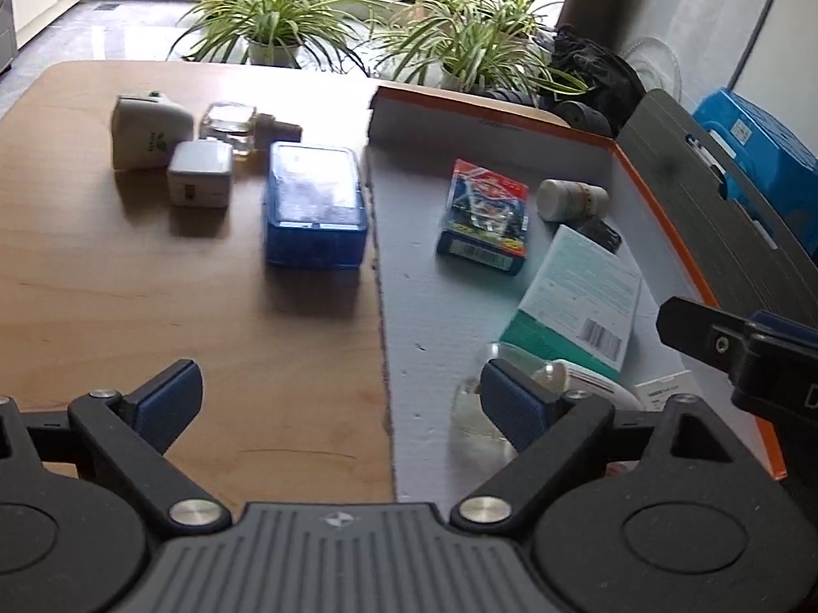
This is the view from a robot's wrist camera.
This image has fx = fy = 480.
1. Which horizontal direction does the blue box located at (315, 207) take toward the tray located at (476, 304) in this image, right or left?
right
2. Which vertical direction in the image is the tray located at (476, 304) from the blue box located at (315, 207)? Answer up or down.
down
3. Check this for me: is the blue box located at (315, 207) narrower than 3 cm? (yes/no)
no
